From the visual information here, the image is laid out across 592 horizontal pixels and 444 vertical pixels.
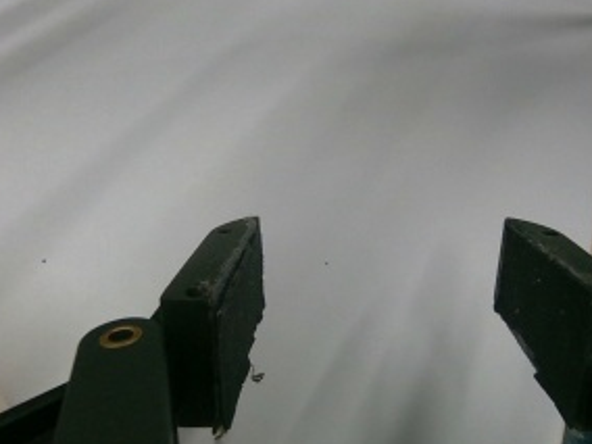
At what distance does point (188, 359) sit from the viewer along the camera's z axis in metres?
0.072

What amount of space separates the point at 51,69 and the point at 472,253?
0.227 metres

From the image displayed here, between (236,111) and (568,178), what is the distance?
0.145 m

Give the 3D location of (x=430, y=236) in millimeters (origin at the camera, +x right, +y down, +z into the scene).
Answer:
(49, 5, 159)

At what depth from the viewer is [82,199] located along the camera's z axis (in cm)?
18.7

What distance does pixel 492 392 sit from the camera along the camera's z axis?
125 millimetres

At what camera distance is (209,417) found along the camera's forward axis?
0.241ft

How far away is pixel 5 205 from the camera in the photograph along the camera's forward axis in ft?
0.621

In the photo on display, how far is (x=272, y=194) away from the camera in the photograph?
0.179m

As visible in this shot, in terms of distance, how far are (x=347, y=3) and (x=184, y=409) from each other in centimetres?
25.4

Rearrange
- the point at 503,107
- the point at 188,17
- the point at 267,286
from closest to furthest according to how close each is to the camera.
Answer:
the point at 267,286 → the point at 503,107 → the point at 188,17

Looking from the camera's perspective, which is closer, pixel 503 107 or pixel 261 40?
pixel 503 107

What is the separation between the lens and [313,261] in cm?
15.9

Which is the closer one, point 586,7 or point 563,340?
point 563,340

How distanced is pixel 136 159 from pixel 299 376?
0.387 ft

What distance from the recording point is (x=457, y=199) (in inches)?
6.64

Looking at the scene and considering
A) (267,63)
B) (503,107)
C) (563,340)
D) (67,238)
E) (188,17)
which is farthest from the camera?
(188,17)

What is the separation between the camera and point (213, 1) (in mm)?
279

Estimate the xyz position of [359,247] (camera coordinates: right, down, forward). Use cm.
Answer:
(2.3, 0.9, 16.0)

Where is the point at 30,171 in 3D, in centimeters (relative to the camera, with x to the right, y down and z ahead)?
(-11.0, -2.1, 20.0)

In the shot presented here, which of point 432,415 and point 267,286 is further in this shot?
point 267,286

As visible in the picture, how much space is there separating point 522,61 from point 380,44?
0.239ft

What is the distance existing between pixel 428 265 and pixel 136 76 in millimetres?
175
